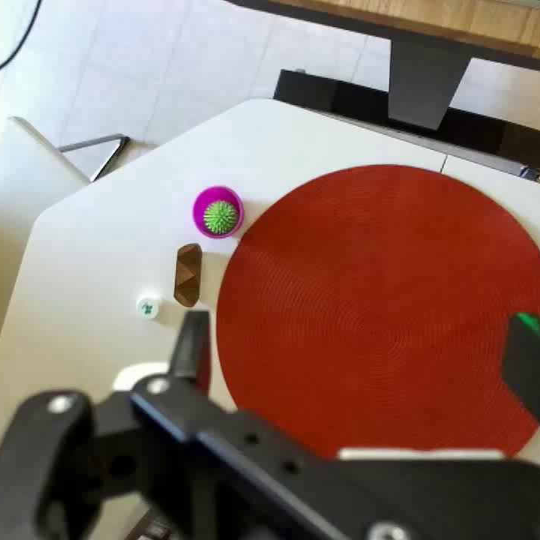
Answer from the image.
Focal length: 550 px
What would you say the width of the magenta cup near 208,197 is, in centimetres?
6 centimetres
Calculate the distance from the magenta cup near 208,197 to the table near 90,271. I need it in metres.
0.19 metres
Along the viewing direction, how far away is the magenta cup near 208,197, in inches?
24 inches
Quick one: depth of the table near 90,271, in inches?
27 inches
